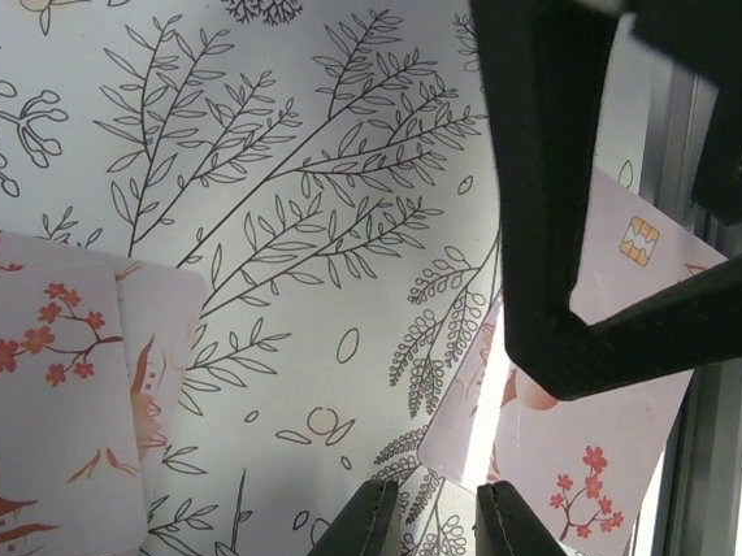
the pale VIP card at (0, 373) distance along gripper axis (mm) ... 14
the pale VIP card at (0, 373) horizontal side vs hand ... left
